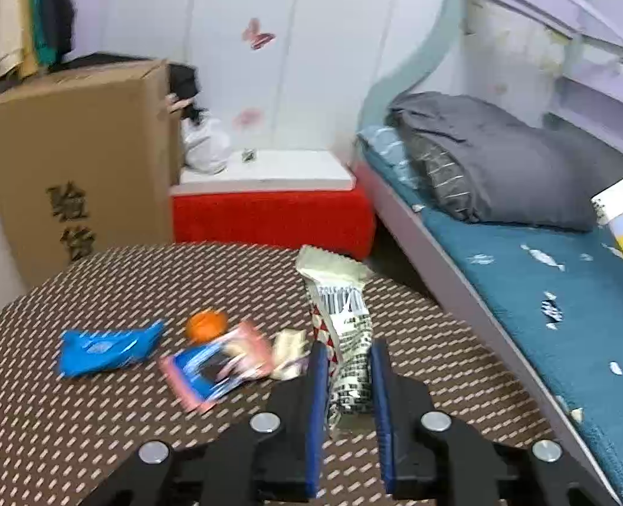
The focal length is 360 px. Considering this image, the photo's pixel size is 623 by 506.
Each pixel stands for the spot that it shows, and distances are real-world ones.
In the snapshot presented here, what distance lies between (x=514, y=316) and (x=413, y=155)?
745mm

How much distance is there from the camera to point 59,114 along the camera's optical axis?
1.961 feet

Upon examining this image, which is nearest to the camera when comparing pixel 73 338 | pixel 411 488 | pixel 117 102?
pixel 411 488

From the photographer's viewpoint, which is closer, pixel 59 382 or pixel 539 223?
pixel 59 382

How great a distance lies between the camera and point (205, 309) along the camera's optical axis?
0.326 metres

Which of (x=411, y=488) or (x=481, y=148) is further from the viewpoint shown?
(x=481, y=148)

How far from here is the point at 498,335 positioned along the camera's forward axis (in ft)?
2.576

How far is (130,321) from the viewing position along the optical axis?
0.299 metres

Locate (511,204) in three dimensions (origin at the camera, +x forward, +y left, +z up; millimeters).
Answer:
(1091, -674, 168)

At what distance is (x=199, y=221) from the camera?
1233 millimetres

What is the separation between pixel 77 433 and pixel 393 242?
5.196ft

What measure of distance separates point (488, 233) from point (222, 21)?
4.073ft

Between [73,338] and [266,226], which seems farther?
[266,226]

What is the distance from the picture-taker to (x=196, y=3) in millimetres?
1079

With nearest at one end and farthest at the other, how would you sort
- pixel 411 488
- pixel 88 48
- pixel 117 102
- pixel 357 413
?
pixel 411 488
pixel 357 413
pixel 117 102
pixel 88 48

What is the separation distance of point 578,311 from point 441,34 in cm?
127.0

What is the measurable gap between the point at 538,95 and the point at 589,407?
1.732 m

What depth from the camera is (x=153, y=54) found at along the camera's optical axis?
1.153m

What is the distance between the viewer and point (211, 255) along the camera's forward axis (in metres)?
0.391

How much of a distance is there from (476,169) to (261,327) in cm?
99.1

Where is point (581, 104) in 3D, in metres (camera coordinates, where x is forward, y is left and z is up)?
(1.434, -1.432, 0.823)

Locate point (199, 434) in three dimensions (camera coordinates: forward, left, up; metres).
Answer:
(0.225, 0.082, -0.127)

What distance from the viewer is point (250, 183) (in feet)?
4.156
